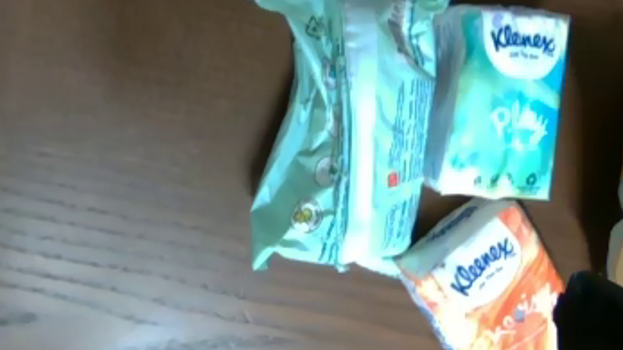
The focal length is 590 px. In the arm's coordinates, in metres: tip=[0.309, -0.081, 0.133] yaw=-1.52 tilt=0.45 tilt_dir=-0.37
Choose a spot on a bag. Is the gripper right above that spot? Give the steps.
Bag: pixel (338, 196)
Spot straight below the gripper: (195, 168)
Gap right in the image ≈ 0.049 m
Gap up in the image ≈ -0.006 m
Image right, in the arm's axes = (cos(yaw), sin(yaw)) = (cos(-1.52), sin(-1.52)) = (0.051, -0.999)
Image up, in the arm's axes = (-sin(yaw), cos(yaw)) = (0.999, 0.051)
Move = gap right * image right + gap up * image up = 0.049 * (0.051, -0.999) + (-0.006) * (0.999, 0.051) = (-0.003, -0.049) m
Goal = tip + move = (0.309, -0.081) + (-0.003, -0.049) = (0.306, -0.130) m
Length of the move = sqrt((-0.003)^2 + (-0.049)^2) = 0.049 m
Lined up (within 0.02 m)? 0.049 >= 0.02, so no
